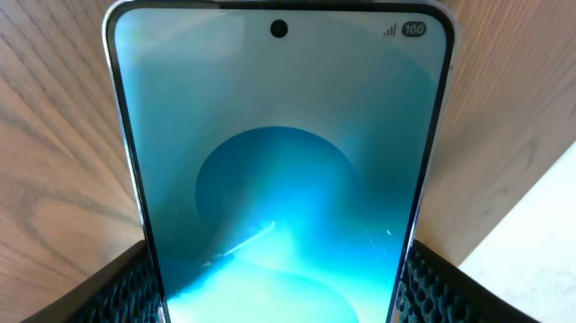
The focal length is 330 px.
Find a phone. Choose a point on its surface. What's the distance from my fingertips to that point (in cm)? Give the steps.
Where the fingertips would meet: pixel (280, 258), depth ≈ 9.5 cm
Phone: pixel (280, 92), depth ≈ 7.0 cm
Forward = object depth - fingertip depth = 7.0 - 9.5 = -2.5 cm
Right of the fingertips ≈ 0.0 cm
Down from the fingertips ≈ -4.5 cm
Total distance = √(forward² + right² + down²) = √((-2.5)² + 0.0² + (-4.5)²) = 5.1 cm
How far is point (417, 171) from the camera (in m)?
0.08
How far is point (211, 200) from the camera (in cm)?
8.1
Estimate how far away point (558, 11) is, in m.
0.23
